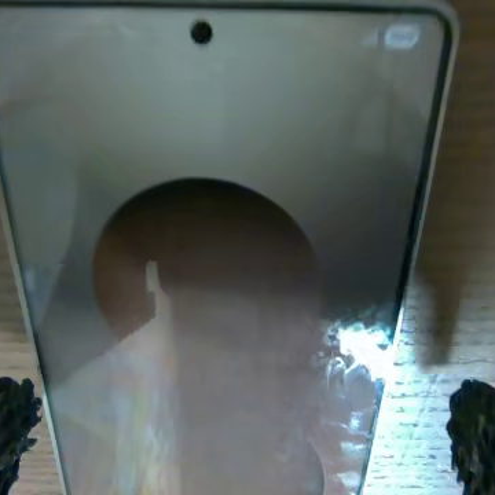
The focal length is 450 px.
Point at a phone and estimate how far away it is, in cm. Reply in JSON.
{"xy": [213, 129], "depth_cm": 7.5}
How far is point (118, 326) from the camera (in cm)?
9.3
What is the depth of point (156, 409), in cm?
10.2
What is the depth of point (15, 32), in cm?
6.9
